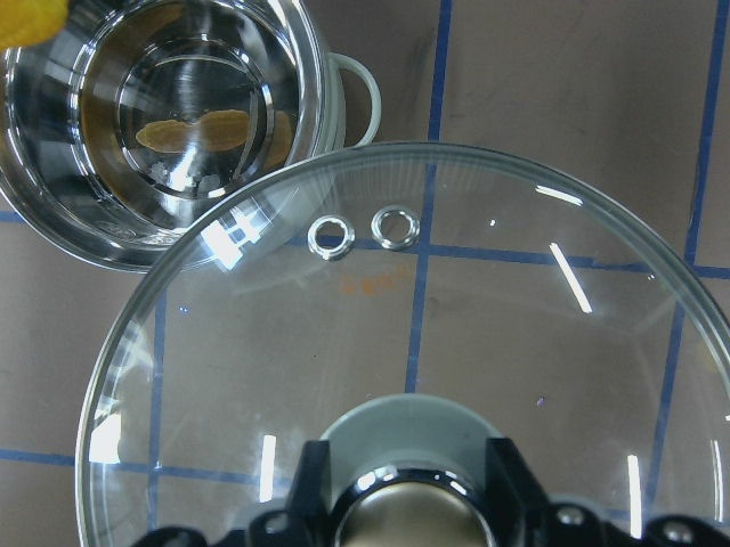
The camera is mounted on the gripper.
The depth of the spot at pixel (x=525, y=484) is 126 millimetres.
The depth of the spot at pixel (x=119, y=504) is 208 millimetres.
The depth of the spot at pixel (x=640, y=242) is 198 millimetres.
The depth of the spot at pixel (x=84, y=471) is 203 millimetres.
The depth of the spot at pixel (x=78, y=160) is 417 millimetres.
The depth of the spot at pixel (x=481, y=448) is 148 millimetres.
